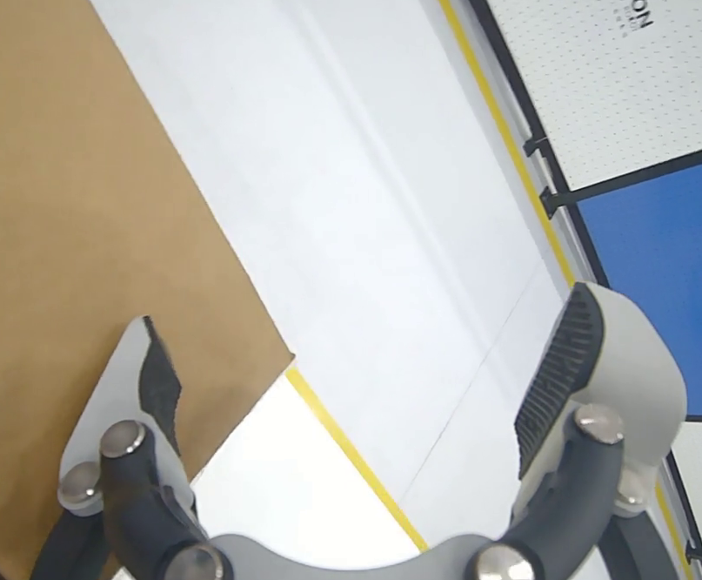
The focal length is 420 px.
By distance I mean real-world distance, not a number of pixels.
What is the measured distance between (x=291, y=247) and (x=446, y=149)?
2.753 ft

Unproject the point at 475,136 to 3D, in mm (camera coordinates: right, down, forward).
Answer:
(509, -627, 1735)

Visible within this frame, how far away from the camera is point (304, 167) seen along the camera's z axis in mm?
1138

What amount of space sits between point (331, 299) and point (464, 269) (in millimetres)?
625

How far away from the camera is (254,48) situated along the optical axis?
1089 millimetres

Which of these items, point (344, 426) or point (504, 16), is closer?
point (344, 426)

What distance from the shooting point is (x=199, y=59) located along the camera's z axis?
98.7cm

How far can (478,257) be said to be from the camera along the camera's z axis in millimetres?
1614

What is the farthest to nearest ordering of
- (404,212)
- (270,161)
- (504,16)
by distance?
(504,16) > (404,212) > (270,161)

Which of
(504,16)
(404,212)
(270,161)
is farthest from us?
(504,16)

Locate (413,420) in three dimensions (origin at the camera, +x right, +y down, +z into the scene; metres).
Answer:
(0.174, 0.407, 1.269)

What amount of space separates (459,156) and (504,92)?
2.080 ft

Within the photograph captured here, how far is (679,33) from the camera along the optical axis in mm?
1453

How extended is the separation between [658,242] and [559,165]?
0.595 metres

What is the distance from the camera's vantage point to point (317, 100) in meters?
1.207

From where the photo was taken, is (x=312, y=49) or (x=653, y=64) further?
(x=653, y=64)

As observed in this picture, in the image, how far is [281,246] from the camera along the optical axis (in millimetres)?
1063

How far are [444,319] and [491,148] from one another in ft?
2.824

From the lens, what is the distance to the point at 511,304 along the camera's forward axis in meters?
1.719

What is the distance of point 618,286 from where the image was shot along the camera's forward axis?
7.129ft

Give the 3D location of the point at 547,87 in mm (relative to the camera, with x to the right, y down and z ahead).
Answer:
(898, -919, 1863)

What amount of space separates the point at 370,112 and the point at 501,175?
0.772 meters

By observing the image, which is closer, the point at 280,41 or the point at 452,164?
the point at 280,41
